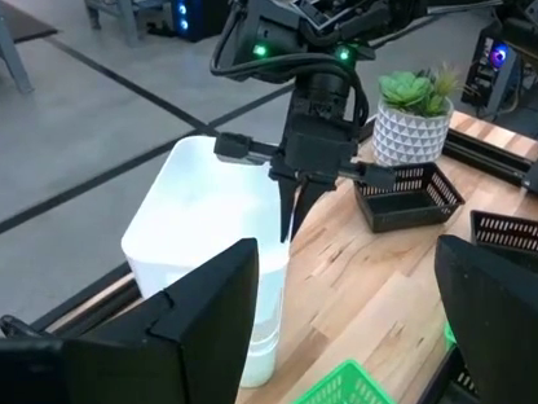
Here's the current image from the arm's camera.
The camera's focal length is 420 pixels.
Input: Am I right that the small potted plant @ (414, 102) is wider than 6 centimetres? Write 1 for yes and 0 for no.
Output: 1
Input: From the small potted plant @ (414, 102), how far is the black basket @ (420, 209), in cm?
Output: 19.3 centimetres
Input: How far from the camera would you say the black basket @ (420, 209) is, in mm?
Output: 646 millimetres
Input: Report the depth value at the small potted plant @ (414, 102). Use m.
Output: 0.720 metres
